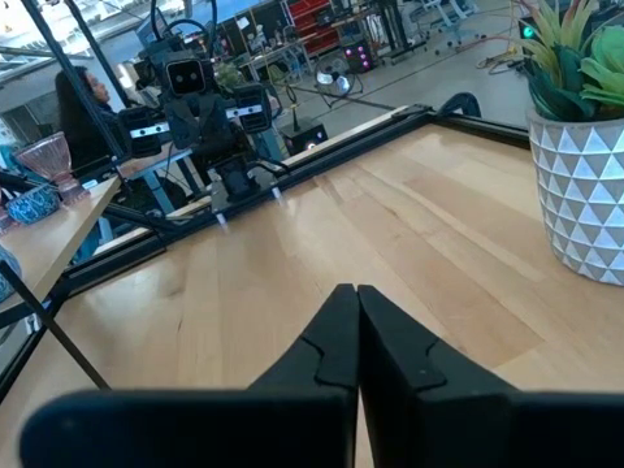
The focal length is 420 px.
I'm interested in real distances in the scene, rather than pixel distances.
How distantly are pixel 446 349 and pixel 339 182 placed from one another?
0.63 metres

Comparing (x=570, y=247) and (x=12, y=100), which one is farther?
(x=12, y=100)

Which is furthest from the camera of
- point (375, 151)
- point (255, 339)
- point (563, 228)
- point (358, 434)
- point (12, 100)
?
point (12, 100)

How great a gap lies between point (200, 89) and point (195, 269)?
252 mm

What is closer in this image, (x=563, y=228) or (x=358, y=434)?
(x=358, y=434)

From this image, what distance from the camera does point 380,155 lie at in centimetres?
73.0

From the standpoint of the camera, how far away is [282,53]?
386.0 centimetres

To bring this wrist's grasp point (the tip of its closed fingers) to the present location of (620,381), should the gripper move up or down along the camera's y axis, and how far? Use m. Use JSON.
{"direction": "down", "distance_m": 0.068}

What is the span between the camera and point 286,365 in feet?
0.21

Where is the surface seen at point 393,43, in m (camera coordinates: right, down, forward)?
(0.833, -1.947, 4.267)

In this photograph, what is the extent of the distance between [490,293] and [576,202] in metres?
0.10

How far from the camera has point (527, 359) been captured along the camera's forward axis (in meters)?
0.28

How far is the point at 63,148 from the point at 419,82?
362.9 centimetres

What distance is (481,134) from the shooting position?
2.050ft

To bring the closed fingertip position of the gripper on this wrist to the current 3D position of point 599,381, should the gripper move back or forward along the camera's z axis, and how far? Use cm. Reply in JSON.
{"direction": "forward", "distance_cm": 13.6}

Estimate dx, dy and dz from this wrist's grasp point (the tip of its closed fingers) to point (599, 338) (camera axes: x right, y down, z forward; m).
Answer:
(0.175, 0.050, 0.159)

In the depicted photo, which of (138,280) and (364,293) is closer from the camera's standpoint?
(364,293)

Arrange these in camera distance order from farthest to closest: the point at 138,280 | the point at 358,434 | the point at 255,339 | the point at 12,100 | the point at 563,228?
the point at 12,100 → the point at 138,280 → the point at 255,339 → the point at 563,228 → the point at 358,434

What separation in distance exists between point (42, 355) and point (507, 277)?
578mm

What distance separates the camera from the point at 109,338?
20.93 inches

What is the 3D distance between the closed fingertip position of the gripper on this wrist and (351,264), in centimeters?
35.5

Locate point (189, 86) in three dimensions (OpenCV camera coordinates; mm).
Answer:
(-161, -194, 553)

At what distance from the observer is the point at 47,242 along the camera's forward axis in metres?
0.45

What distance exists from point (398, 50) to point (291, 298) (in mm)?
4437

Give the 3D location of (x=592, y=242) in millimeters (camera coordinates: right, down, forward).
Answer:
(197, 6, 291)

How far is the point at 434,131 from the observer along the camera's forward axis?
0.72m

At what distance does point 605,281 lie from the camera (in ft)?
0.99
